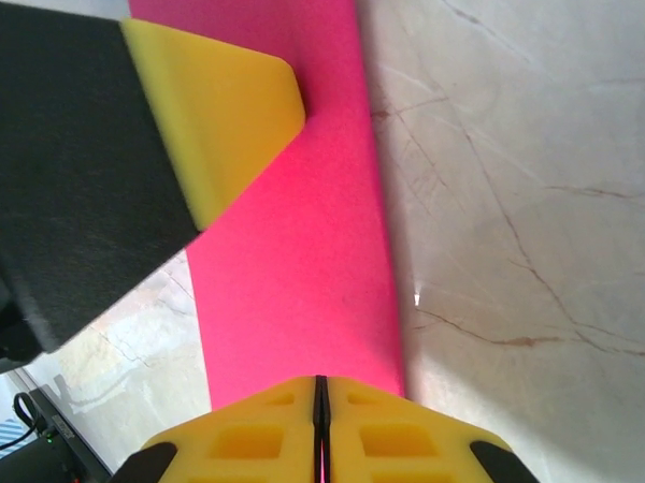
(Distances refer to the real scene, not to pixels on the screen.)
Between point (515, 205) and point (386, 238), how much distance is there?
0.029m

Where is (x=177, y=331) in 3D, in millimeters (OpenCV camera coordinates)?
(-64, 40, 185)

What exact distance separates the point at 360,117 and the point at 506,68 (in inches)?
1.20

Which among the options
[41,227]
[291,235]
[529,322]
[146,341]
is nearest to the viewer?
[41,227]

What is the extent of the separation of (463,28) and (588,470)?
86 millimetres

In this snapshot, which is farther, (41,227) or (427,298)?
(427,298)

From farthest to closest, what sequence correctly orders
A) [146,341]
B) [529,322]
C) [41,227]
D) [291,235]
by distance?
[146,341]
[291,235]
[529,322]
[41,227]

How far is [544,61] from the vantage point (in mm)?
67

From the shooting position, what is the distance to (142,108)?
0.214 ft

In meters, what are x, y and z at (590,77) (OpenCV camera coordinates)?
(0.041, -0.025, 0.064)

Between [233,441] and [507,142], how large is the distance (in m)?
0.070

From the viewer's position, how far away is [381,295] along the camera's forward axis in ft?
0.333

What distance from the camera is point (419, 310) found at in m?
0.097

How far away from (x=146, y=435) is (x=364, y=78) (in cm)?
25.8

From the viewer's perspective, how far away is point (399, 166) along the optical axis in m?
0.090

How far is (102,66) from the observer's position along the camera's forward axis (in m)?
0.062

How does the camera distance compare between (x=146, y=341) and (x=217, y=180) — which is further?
(x=146, y=341)

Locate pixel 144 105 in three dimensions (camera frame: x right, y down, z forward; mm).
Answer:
(-28, -21, 65)

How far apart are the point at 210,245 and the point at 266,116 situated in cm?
7.2

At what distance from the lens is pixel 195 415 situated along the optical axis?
0.656ft

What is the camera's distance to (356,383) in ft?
0.276

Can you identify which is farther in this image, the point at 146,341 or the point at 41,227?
the point at 146,341

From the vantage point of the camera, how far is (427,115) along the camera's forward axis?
0.272ft
